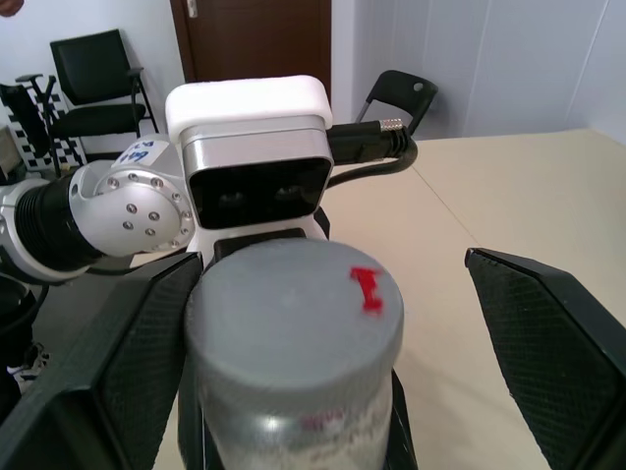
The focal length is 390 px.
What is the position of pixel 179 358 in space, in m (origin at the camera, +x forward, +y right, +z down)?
(0.079, -0.028, 0.025)

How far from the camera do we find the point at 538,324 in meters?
0.07

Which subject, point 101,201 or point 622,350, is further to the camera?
point 101,201

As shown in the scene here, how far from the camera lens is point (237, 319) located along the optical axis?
77mm

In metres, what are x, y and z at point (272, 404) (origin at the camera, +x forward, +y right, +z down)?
(0.068, -0.007, 0.030)

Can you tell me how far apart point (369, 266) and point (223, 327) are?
35 mm

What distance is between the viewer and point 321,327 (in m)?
0.07

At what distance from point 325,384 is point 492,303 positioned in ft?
0.15

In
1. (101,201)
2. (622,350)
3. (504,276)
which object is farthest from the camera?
(101,201)

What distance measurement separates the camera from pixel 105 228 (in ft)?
0.69

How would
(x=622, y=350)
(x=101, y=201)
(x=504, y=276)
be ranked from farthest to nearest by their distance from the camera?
(x=101, y=201), (x=504, y=276), (x=622, y=350)

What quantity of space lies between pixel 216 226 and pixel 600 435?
0.10 metres

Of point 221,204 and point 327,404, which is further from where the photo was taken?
point 221,204

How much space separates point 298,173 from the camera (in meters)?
0.11

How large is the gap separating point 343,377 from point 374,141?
0.09 m

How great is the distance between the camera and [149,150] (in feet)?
0.69

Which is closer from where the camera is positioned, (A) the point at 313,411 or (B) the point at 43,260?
(A) the point at 313,411

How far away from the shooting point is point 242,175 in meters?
0.10

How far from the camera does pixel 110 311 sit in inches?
2.55

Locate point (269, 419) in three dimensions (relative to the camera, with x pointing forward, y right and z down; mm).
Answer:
(70, -8, 33)

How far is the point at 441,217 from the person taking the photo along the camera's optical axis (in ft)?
1.63

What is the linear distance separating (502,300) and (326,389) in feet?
0.15

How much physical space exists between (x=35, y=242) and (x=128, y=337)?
0.20 meters
